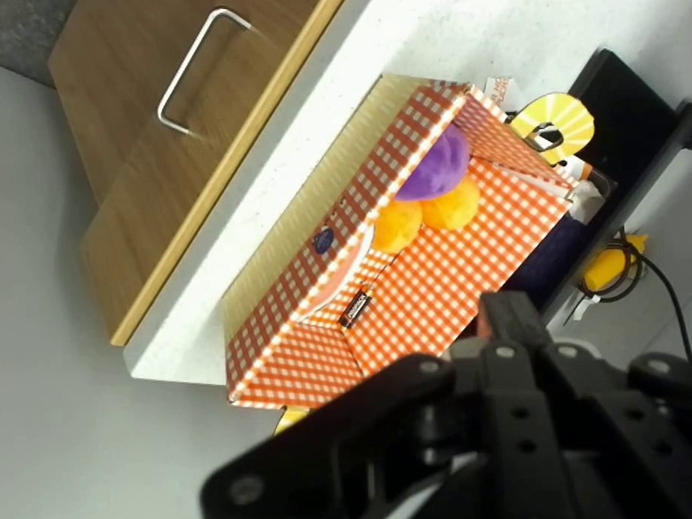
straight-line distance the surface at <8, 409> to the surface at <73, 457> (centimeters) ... 6.4
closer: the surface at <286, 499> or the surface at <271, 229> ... surface at <286, 499>
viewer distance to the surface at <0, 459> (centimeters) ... 43.4
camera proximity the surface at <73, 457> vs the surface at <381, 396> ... surface at <381, 396>
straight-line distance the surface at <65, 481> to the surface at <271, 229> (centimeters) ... 25.0
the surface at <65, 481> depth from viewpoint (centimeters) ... 44.8
